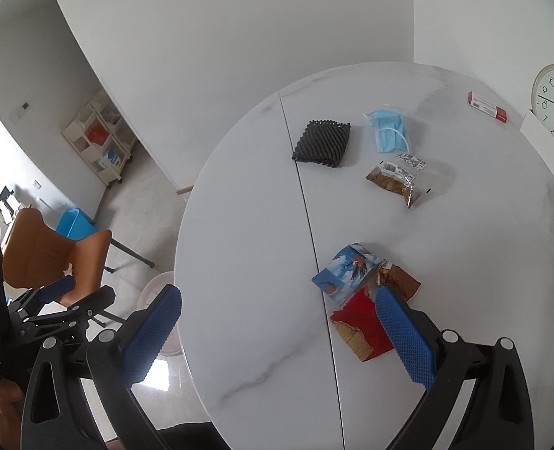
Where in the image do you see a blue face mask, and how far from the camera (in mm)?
[389, 131], 415 mm

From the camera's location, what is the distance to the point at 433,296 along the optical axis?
0.272 m

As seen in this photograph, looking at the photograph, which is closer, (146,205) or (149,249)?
(149,249)

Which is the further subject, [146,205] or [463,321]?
[146,205]

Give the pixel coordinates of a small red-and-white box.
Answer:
[487, 106]

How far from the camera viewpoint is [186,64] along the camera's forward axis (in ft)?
2.927

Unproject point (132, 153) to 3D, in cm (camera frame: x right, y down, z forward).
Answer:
(-167.6, -81.9, 227.4)

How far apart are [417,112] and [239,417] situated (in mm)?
730

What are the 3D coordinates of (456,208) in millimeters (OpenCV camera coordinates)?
(317, -28, 328)

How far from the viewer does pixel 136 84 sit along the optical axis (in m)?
0.913

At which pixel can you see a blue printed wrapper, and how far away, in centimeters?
(345,271), 29.5 centimeters

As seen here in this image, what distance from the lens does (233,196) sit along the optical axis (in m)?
0.456

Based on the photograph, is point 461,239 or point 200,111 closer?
point 461,239

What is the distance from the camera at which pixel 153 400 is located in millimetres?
902

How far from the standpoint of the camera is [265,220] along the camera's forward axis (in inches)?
16.03

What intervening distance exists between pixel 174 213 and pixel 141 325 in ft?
5.411

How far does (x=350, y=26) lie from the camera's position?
792 millimetres

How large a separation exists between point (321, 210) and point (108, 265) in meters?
1.804

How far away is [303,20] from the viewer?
772mm

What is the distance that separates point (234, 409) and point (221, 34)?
1267 millimetres
